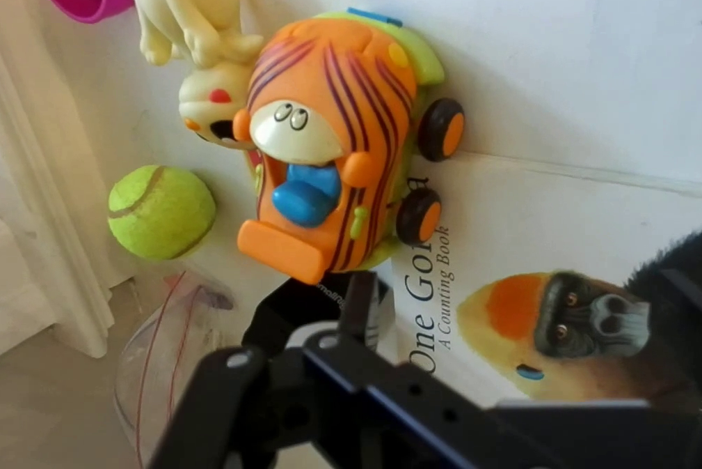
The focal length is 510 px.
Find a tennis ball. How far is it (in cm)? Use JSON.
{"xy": [161, 212], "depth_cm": 32.6}
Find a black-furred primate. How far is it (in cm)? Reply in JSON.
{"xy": [595, 316], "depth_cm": 25.3}
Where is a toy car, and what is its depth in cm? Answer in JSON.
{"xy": [334, 134], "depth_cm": 20.8}
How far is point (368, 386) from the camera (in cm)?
9.2
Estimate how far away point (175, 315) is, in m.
0.38
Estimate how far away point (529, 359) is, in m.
0.28
